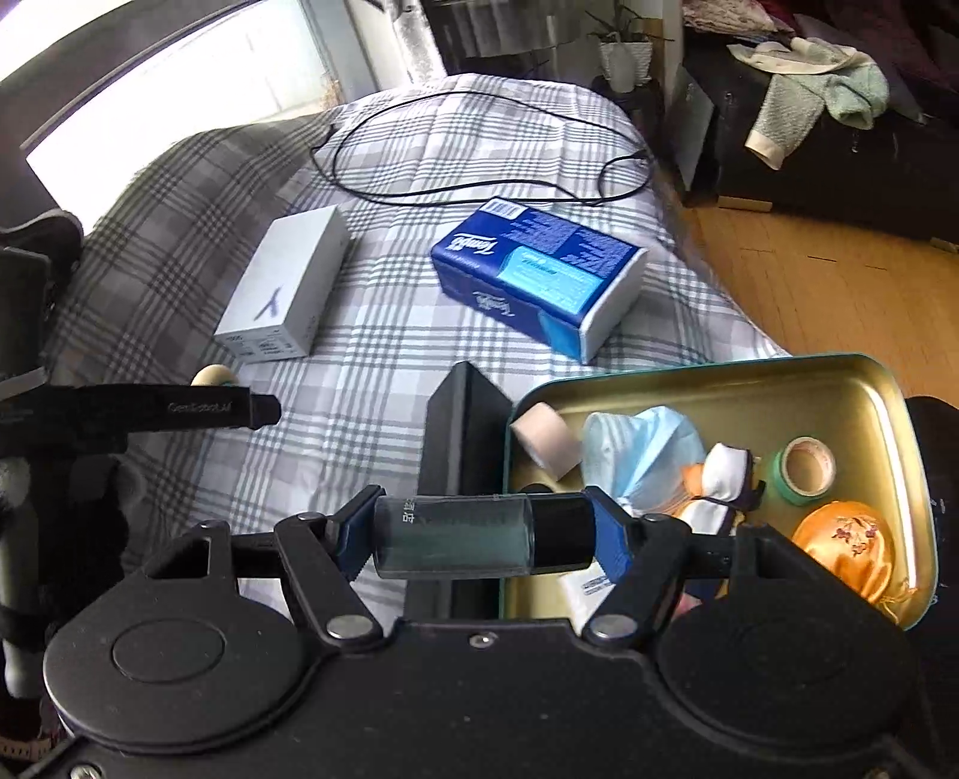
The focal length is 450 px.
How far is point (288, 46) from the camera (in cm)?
99.3
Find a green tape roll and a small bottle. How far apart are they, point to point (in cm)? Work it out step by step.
Green tape roll: pixel (804, 466), depth: about 25.1 cm
Small bottle: pixel (424, 537), depth: about 11.6 cm
Difference across the image: about 23.9 cm
Depth difference = 25.1 - 11.6 = 13.5 cm
Distance = sqrt(difference across the image^2 + depth difference^2) = sqrt(23.9^2 + 13.5^2) = 27.4 cm
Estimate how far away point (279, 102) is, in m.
1.16
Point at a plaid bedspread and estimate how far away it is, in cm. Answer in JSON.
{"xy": [165, 260], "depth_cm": 36.8}
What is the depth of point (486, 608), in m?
0.23
